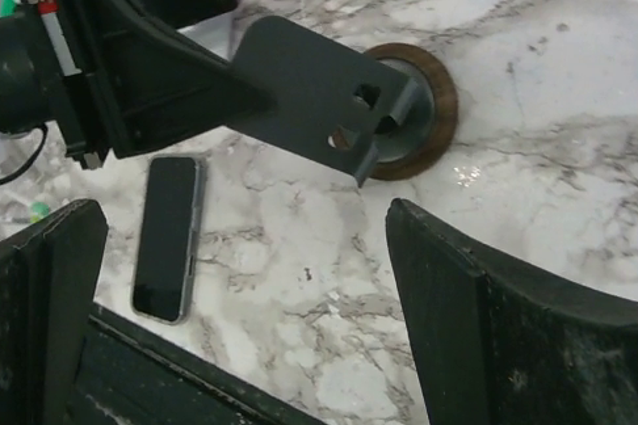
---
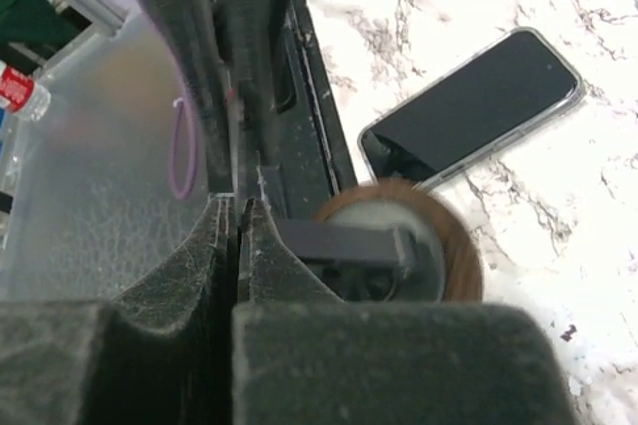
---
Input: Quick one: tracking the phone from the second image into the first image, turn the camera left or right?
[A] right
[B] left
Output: B
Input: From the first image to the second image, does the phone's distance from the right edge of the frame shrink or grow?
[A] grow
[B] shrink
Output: B
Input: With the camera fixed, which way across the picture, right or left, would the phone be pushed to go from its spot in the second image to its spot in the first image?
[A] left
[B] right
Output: A
